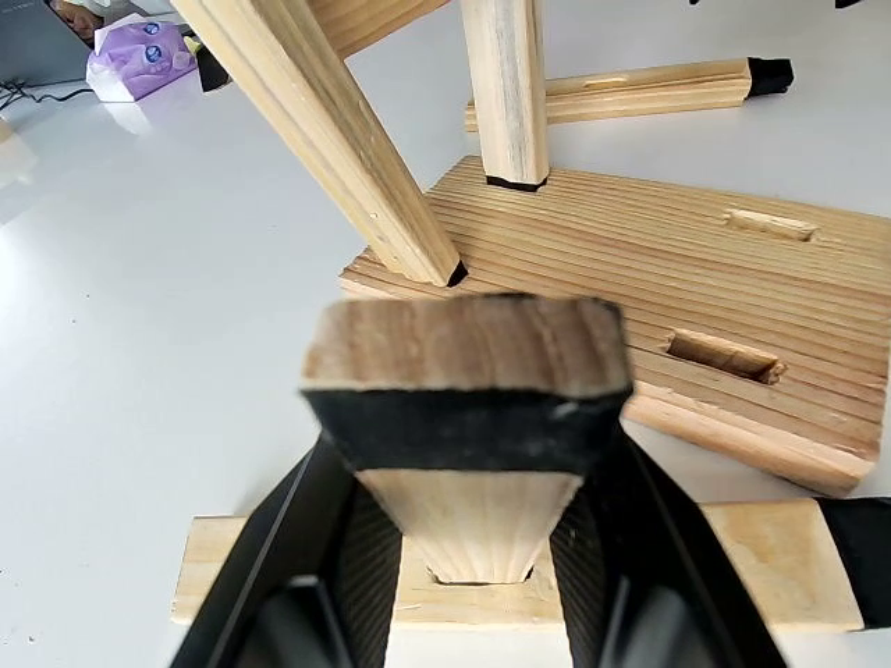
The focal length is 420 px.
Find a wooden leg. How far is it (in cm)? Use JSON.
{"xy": [503, 28], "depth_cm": 19.9}
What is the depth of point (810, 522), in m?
0.122
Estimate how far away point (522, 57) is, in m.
0.205
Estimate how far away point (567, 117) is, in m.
0.332
